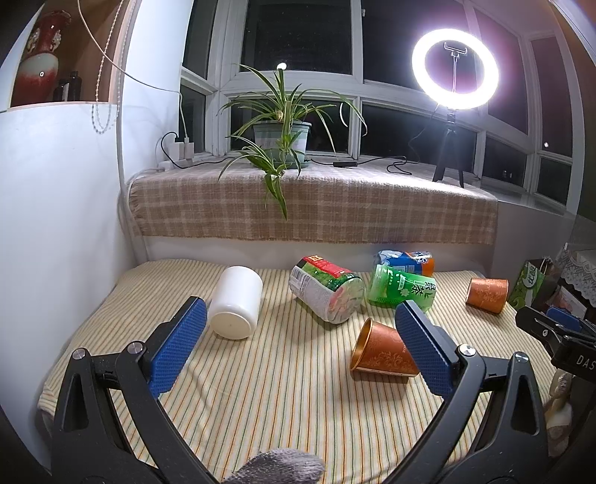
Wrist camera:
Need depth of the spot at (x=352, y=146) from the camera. 1.129 m
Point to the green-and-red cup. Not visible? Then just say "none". (x=327, y=292)
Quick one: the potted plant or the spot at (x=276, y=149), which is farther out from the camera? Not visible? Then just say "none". the spot at (x=276, y=149)
